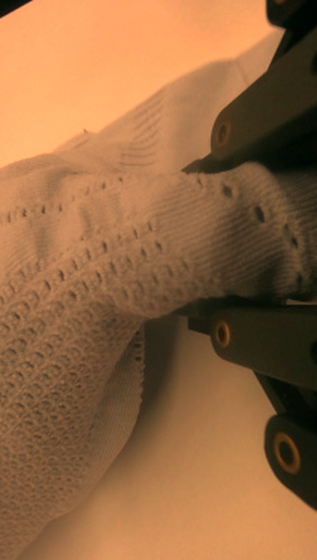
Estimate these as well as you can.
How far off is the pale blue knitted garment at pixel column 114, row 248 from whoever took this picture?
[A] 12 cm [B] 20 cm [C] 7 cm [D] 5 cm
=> [C]
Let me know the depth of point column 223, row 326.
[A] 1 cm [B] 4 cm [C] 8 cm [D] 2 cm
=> [C]
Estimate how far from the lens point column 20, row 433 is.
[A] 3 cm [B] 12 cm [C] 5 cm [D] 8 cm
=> [D]
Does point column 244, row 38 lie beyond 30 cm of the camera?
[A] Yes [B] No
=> [B]
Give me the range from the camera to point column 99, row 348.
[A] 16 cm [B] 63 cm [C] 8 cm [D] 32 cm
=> [C]
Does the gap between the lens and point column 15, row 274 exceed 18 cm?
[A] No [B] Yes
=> [A]
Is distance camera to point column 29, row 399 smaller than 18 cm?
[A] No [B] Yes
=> [B]
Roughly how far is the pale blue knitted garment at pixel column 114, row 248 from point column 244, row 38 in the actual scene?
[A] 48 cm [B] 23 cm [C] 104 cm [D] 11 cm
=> [B]
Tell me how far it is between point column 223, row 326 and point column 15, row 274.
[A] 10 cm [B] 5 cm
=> [B]
